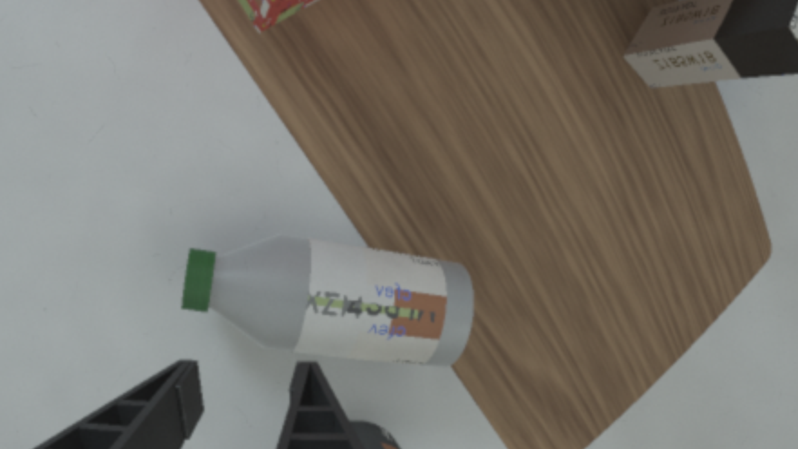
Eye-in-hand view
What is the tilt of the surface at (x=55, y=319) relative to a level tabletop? 0°
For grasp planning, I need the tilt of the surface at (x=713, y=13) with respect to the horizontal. 90°
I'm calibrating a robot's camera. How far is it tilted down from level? 71°
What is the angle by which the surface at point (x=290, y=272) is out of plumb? 58°
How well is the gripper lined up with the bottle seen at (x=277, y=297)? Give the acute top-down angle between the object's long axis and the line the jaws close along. 12°
